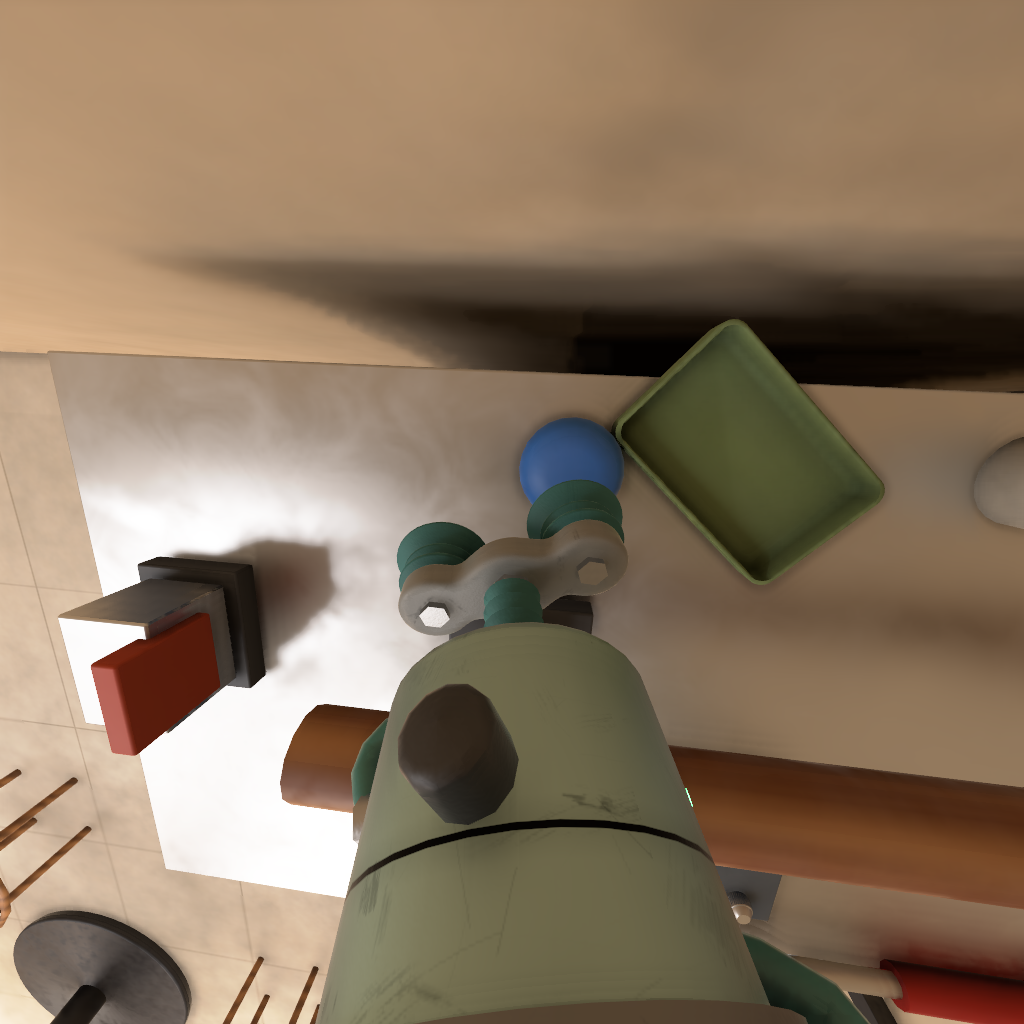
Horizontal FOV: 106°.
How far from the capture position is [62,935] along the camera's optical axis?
1.759 metres

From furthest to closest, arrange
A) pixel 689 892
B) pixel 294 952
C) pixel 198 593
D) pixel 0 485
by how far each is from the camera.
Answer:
pixel 294 952, pixel 0 485, pixel 198 593, pixel 689 892

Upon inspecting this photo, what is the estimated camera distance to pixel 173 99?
5.62 inches

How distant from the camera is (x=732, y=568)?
10.26 inches

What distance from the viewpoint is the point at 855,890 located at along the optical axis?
315mm

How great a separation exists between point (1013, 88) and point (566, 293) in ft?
0.829

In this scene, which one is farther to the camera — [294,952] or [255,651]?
[294,952]

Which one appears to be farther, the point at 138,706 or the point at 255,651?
the point at 255,651

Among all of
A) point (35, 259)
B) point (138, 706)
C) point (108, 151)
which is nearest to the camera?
point (108, 151)

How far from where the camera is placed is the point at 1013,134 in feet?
0.453

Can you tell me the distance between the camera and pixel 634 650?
0.927ft

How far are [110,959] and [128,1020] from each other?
43.7cm

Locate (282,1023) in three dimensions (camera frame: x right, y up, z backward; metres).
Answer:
(-1.103, -2.458, -1.831)

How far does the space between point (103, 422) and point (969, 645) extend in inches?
24.78

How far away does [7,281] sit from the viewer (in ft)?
1.300

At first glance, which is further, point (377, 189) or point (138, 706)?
point (138, 706)

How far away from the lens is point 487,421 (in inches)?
9.96

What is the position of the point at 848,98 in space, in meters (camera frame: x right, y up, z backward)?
(0.112, 0.138, -0.127)

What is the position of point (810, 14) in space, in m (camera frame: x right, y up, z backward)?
(0.080, 0.133, -0.102)

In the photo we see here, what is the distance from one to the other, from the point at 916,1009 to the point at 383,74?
2.220 feet

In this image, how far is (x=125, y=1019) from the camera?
6.134ft

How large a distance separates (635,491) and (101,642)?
0.347m

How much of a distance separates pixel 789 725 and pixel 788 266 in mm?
328
